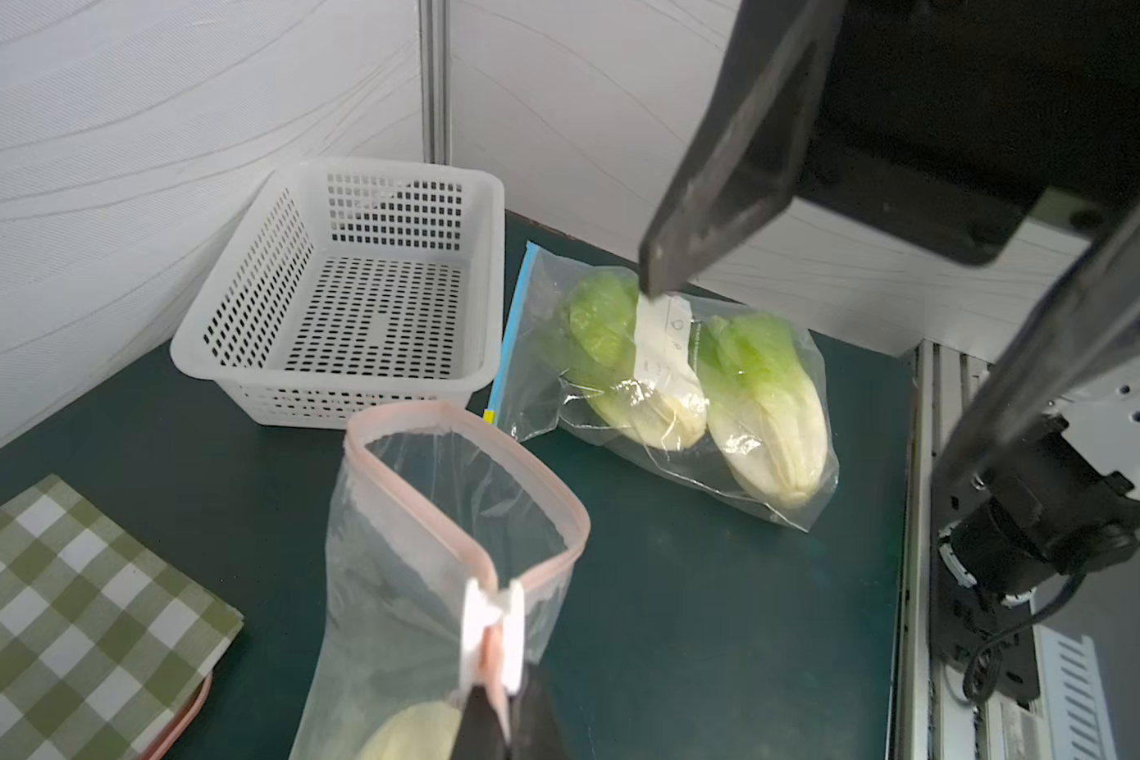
the cabbage at [765, 408] actual length: 16.9cm
the cabbage at [765, 408] width, estimated: 9.5cm
